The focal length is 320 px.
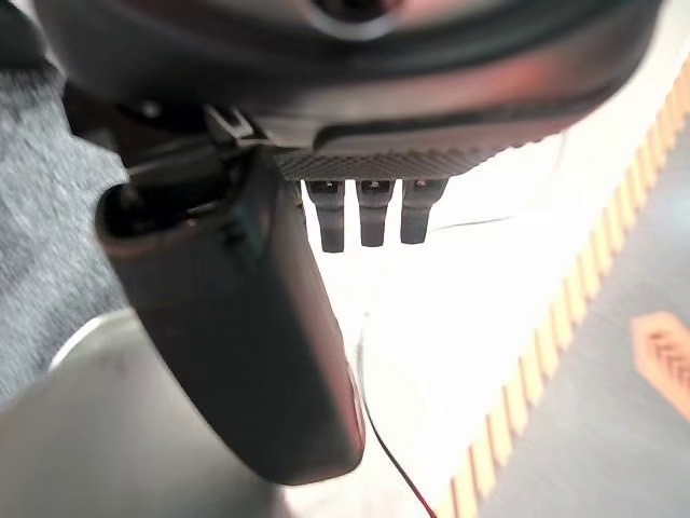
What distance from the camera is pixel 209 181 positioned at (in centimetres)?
5.5

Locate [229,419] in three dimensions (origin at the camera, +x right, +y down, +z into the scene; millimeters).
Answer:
(-26, 34, 74)

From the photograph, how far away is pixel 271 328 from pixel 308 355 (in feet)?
0.04

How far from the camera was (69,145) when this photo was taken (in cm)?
42.8

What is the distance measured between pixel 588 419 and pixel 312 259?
2.982ft

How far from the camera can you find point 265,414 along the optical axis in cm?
7.5

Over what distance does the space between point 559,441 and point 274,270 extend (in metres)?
0.88

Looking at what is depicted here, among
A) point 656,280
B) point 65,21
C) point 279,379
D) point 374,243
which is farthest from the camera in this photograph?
point 656,280

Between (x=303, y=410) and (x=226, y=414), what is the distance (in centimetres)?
1.7

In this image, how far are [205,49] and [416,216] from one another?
0.11m

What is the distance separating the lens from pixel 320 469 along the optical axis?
91 mm

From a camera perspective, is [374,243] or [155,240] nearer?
[155,240]

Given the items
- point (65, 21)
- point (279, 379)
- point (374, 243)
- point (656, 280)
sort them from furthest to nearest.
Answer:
1. point (656, 280)
2. point (374, 243)
3. point (279, 379)
4. point (65, 21)

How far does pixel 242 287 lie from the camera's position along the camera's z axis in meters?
0.06

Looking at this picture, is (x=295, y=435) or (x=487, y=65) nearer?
(x=487, y=65)

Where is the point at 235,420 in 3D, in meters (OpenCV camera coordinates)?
(-0.025, 0.035, 0.075)

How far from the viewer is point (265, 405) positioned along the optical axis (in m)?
0.07

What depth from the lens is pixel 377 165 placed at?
0.08 m

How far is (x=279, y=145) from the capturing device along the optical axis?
0.06 m

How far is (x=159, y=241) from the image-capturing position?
51 millimetres

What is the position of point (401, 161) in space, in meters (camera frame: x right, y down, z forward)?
(0.013, -0.025, 0.075)

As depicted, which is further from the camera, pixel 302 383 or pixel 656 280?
pixel 656 280

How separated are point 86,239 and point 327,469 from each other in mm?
478
